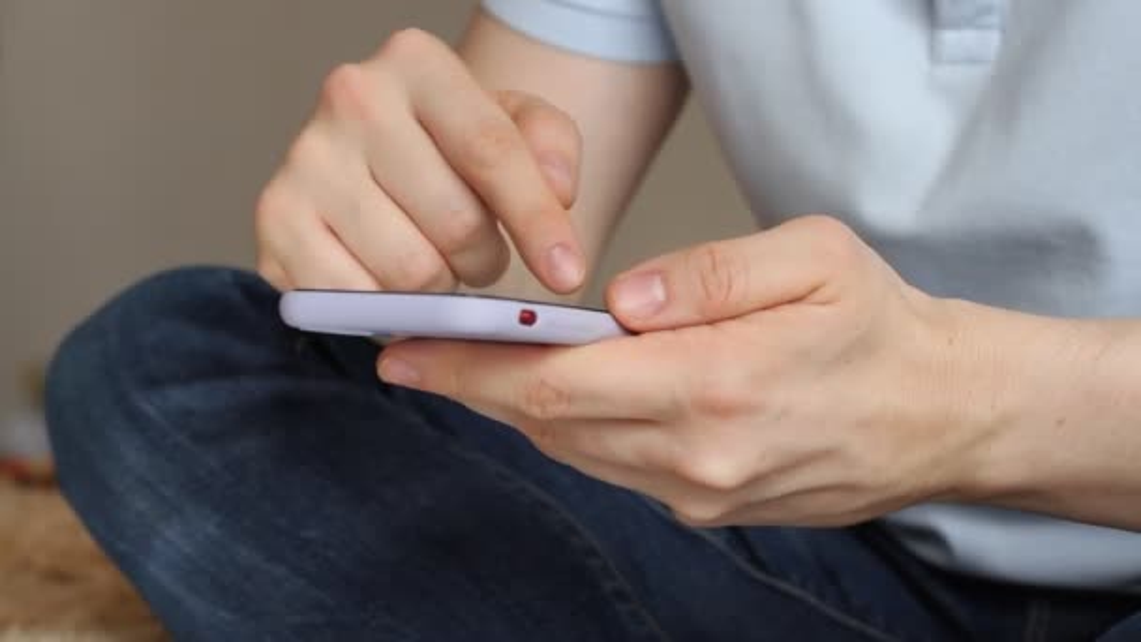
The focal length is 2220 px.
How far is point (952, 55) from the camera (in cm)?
90.8
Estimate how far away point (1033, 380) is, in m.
0.763
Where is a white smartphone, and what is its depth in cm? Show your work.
Location: (445, 316)
Endpoints: (280, 308), (625, 331)
Span in pixels = sqrt((625 - 280)**2 + (331 - 308)**2) = 346 px
True span ~ 10.5 cm
Depth = focal length * true span / span in pixels = 2220 * 10.5 / 346 = 67.4 cm
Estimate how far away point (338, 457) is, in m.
0.950
